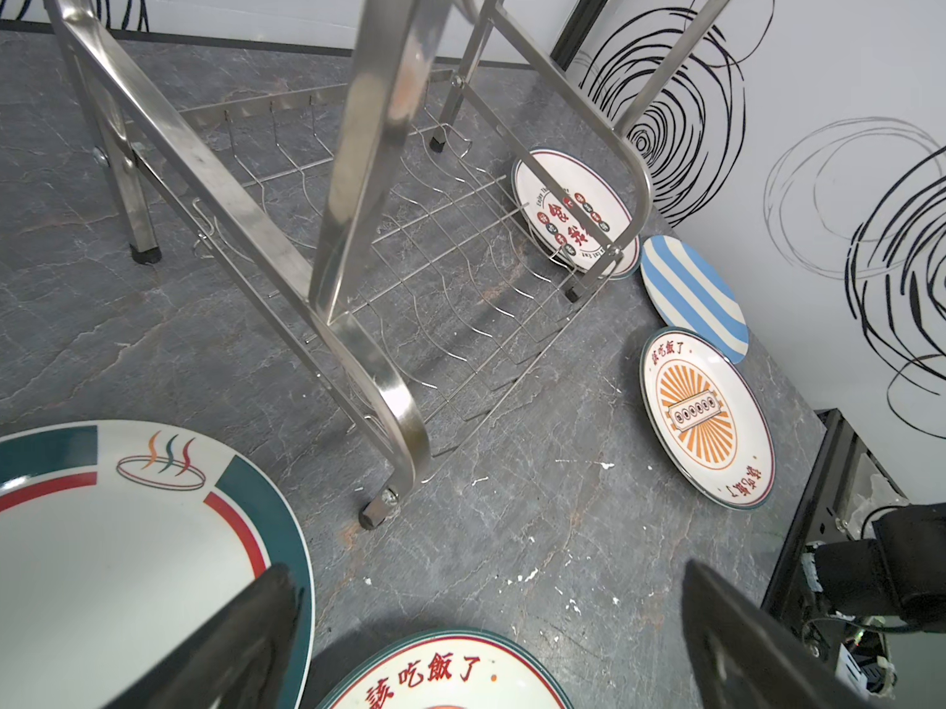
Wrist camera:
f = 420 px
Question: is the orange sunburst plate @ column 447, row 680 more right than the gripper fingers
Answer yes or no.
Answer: no

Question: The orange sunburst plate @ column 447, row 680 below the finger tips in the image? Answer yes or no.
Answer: yes

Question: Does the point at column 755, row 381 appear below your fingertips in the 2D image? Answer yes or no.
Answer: no

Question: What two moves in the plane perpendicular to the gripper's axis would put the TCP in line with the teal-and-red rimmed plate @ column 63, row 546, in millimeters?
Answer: 206 mm left / 85 mm down

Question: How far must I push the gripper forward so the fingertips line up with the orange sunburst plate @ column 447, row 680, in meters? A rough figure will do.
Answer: ~0.08 m

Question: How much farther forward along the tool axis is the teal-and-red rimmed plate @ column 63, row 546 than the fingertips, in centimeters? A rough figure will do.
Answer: ~8 cm

